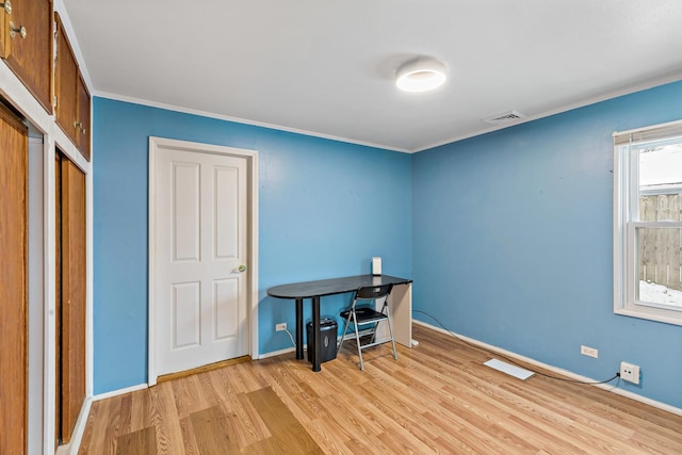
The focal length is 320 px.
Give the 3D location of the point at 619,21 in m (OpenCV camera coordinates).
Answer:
(1.41, -1.04, 1.63)

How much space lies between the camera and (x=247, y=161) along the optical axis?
318 cm

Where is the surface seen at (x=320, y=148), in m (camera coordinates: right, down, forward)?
(-0.23, -0.88, 3.59)

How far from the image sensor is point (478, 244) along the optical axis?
3.56 m

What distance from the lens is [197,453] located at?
191cm

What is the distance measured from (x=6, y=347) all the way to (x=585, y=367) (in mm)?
3625

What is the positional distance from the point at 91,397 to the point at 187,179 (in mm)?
1835

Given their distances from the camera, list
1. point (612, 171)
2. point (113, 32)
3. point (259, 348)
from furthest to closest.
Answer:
point (259, 348) > point (612, 171) > point (113, 32)

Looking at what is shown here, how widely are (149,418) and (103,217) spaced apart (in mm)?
1499

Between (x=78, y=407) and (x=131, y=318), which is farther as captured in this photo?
(x=131, y=318)

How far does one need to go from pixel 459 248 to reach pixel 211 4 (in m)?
3.29

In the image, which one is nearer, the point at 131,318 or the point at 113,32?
the point at 113,32

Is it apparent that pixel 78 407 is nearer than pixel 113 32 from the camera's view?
No

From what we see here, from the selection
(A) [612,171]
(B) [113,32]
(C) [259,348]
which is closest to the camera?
(B) [113,32]

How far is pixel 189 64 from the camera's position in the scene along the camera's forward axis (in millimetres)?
2059

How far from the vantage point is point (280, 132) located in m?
3.31

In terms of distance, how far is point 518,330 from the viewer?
125 inches

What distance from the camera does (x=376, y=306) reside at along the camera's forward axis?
3.75 m

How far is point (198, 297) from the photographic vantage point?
2.95 m

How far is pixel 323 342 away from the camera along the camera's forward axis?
3072mm

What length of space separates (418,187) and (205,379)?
3.28m

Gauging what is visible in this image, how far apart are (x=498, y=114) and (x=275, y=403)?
308 cm

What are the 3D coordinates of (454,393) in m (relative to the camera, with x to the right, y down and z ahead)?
(0.90, 1.32, 2.55)
